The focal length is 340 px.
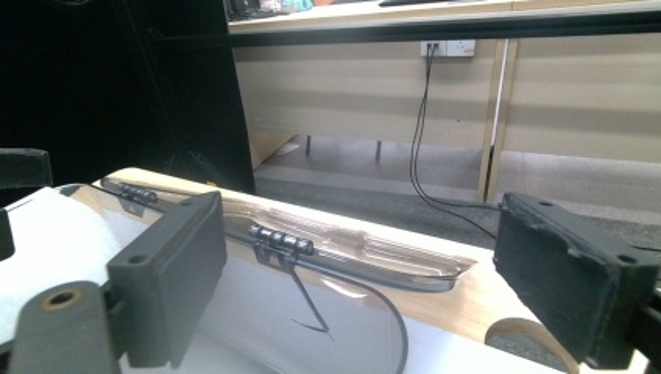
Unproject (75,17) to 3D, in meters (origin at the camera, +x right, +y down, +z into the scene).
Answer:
(-0.871, -0.578, 1.152)

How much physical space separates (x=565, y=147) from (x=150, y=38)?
1492 millimetres

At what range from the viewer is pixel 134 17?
3.780 feet

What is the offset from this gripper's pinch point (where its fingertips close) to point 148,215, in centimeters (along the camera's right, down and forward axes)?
(-10.7, 1.0, 7.1)

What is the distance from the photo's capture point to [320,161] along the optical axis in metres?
1.877

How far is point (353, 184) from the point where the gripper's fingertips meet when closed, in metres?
1.521

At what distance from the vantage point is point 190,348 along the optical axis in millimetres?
212

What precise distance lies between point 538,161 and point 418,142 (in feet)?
2.213

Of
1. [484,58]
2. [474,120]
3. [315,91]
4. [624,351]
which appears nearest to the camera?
[624,351]

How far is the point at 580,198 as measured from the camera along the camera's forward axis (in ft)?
4.391

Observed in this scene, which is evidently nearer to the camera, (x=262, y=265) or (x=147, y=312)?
(x=147, y=312)

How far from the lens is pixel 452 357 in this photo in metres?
0.187

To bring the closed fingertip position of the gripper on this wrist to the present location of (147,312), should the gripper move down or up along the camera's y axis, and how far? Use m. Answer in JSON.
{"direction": "down", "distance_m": 0.017}

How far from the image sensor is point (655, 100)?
96.8 centimetres

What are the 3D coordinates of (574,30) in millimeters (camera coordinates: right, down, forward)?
(493, -315, 677)

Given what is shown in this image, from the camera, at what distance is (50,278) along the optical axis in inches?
11.27

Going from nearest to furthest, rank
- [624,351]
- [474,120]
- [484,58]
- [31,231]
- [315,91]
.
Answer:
[624,351], [31,231], [484,58], [474,120], [315,91]

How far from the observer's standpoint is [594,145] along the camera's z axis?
109.9 centimetres

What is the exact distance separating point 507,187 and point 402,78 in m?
0.676

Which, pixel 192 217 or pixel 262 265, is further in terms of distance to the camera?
pixel 262 265

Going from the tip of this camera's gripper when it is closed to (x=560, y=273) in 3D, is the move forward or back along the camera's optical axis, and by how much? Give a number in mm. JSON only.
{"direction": "back", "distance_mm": 44}

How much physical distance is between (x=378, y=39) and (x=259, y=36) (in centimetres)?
36.8

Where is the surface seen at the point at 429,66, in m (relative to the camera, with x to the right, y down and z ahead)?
(0.342, -0.413, 1.160)

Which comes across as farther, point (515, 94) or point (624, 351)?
point (515, 94)

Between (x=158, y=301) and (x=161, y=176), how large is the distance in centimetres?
46.8

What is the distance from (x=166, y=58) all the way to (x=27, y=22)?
39.5cm

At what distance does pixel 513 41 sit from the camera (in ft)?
3.415
